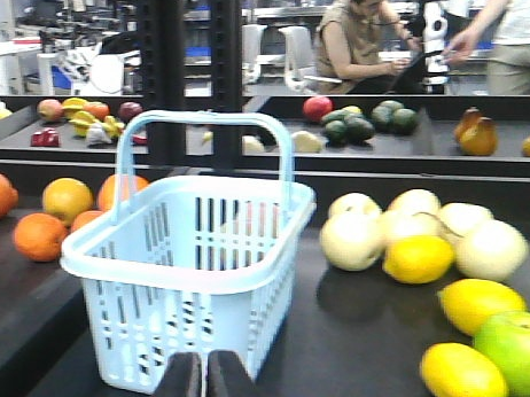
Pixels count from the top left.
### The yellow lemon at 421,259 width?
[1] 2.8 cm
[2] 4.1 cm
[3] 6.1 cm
3

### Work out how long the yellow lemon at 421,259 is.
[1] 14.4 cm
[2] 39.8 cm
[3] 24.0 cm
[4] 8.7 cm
4

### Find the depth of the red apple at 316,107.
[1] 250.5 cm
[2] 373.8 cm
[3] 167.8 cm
3

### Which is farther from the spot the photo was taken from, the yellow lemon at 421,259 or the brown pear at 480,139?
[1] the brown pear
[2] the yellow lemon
1

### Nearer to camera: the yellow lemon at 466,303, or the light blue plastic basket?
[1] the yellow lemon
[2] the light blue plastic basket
1

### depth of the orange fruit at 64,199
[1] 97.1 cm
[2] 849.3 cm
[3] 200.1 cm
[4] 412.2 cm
1

